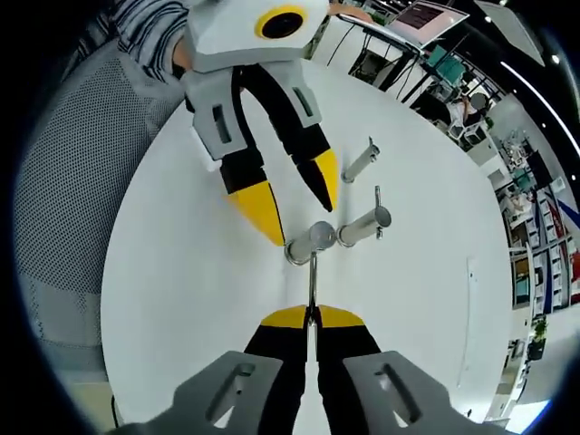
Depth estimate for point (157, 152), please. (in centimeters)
16.9 cm.
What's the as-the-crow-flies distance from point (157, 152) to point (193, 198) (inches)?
3.4 in.
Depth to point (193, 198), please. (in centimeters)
16.9 cm.
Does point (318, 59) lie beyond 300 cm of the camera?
No.
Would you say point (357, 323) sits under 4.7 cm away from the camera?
No.
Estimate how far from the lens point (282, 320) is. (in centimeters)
8.6 cm.
